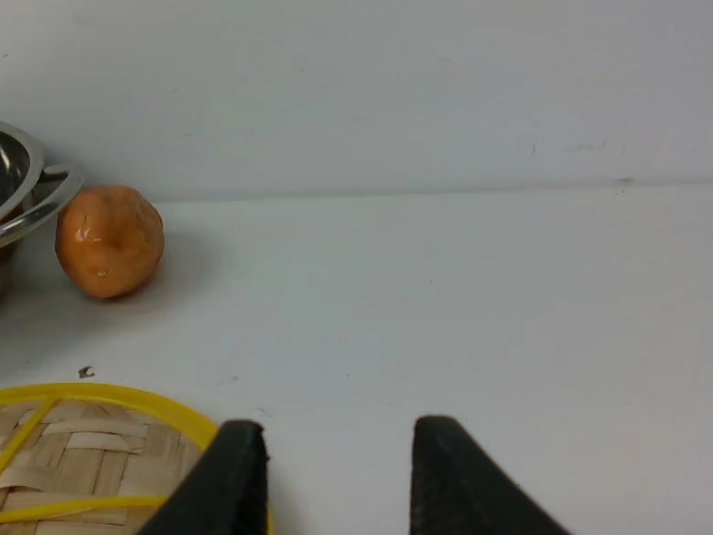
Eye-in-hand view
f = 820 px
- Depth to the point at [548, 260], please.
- Roughly 19.1 inches.
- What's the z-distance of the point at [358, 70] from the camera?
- Roughly 20.7 inches.
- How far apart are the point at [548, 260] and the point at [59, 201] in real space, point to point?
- Roughly 10.8 inches.
